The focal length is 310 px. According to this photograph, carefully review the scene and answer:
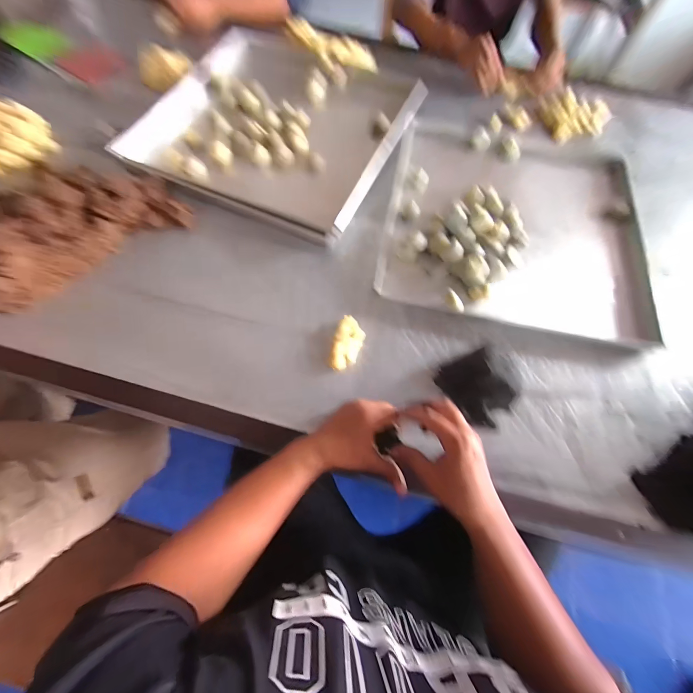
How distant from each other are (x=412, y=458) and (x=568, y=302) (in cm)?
54.8

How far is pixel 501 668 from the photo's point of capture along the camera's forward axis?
0.277 meters

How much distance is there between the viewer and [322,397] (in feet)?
1.677

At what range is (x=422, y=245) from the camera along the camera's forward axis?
0.579m

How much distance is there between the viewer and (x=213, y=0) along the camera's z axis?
2.726 feet

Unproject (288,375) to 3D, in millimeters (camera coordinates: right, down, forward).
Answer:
(-97, 48, 521)

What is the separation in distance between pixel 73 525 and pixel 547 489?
83.4 centimetres

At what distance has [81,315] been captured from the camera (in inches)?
21.09

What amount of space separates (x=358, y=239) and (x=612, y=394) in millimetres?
536

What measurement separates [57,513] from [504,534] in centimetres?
73.4

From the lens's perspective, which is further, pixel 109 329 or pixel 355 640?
pixel 109 329

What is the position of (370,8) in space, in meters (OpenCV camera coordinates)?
(0.094, -1.343, 1.229)

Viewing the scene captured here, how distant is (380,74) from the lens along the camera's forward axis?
0.806 m

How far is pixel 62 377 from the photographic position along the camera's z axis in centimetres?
46.8

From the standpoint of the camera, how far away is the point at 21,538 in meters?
0.519

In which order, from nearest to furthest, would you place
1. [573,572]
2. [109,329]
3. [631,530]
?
[631,530] < [109,329] < [573,572]

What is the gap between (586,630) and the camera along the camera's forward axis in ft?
3.536

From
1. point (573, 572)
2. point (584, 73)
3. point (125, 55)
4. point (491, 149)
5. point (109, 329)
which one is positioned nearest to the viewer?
point (109, 329)

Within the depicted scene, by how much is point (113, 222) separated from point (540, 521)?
896 mm

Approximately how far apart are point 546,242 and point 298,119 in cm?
63.8

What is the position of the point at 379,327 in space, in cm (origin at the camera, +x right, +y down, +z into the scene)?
(6.0, -3.4, 56.0)

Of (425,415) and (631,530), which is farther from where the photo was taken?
(631,530)

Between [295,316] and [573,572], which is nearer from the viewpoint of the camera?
[295,316]
